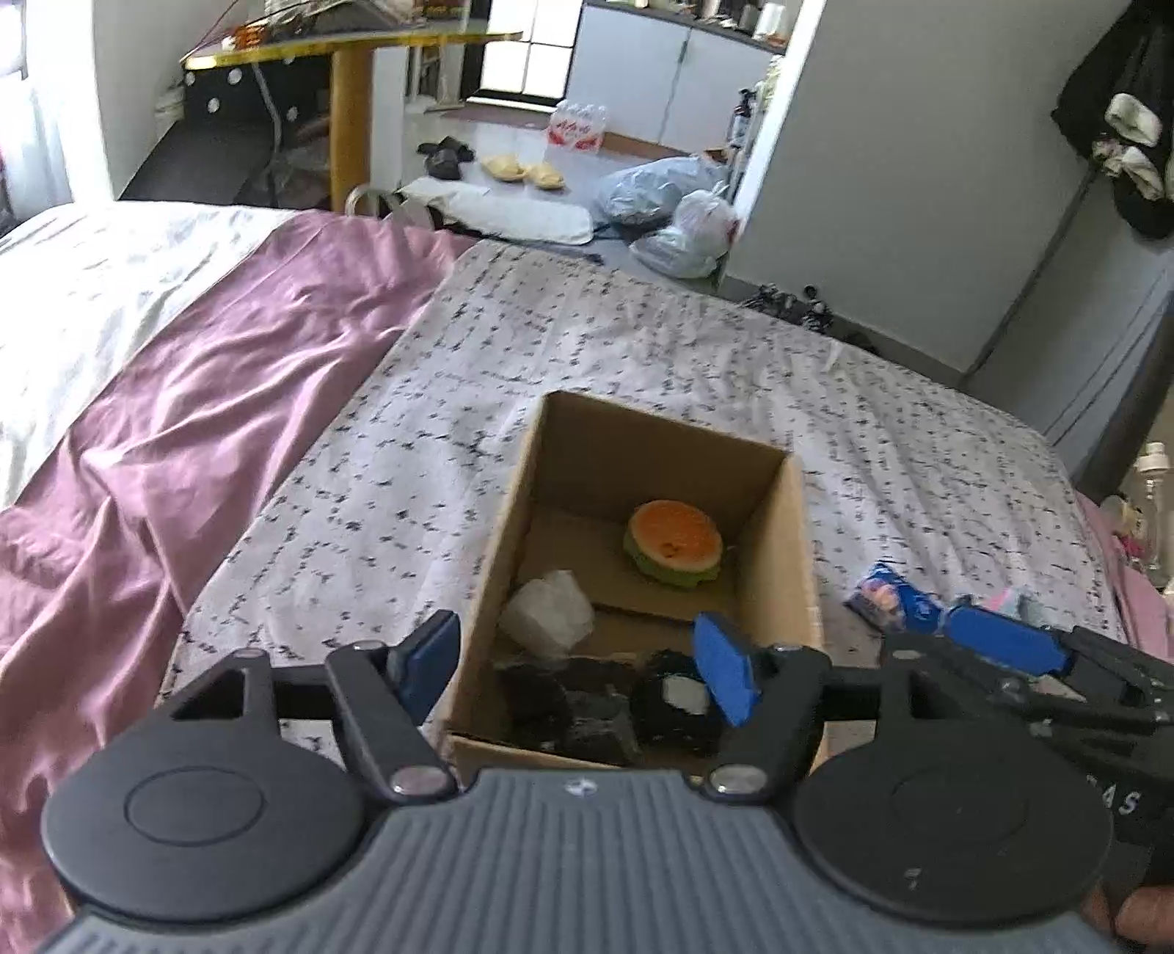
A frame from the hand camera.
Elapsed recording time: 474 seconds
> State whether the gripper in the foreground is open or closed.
The gripper is open.
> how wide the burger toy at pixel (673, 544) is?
6.3 centimetres
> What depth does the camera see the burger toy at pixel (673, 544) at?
32.4 centimetres
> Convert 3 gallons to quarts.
3 gallons is equal to 12 quarts.
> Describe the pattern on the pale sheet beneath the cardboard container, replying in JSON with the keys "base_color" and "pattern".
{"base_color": "pale grey-white", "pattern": "small dark dashes scattered in rows"}
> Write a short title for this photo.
Gripper Over a Cardboard Box
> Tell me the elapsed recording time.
The elapsed recording time is 474 seconds.
